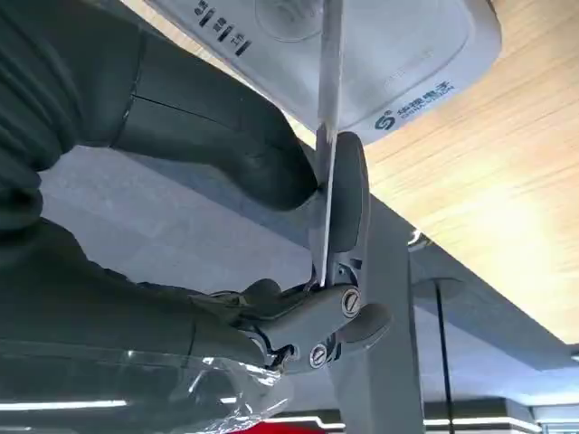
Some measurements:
camera-nearest of the point at (440,210) and the white sensor near (398,46): The white sensor near (398,46)
the white sensor near (398,46) → the point at (477,151) length: 10.8 cm
the point at (399,143) observed depth: 21.9 cm
the point at (463,112) / the point at (508,78) distance: 2.6 cm
the point at (314,125) distance to camera: 17.4 cm
